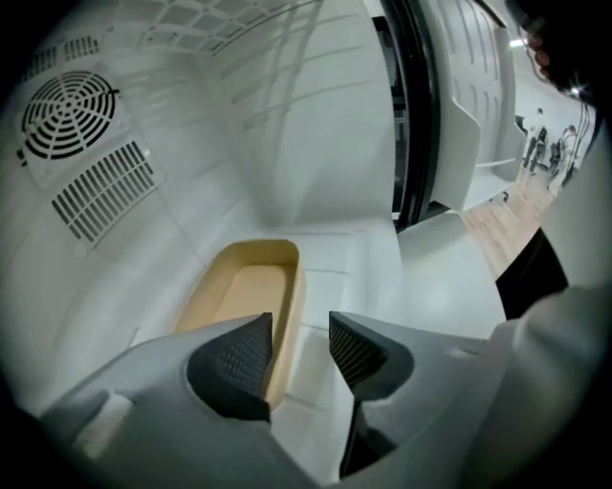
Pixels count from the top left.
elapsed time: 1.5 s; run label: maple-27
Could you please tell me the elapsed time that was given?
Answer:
1.5 s
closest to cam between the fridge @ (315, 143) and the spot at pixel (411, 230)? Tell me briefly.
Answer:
The nearer one is the fridge @ (315, 143).
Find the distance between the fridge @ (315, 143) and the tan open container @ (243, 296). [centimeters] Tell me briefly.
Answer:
Around 21.1 centimeters, point to point.
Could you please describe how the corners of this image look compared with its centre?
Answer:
The corners are dark, while the centre is brighter.
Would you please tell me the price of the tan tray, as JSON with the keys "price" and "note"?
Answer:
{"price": null, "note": "The price can't be told from the photo."}
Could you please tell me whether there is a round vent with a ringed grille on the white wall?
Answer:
Yes, there is a round vent with a ringed grille on the white wall.
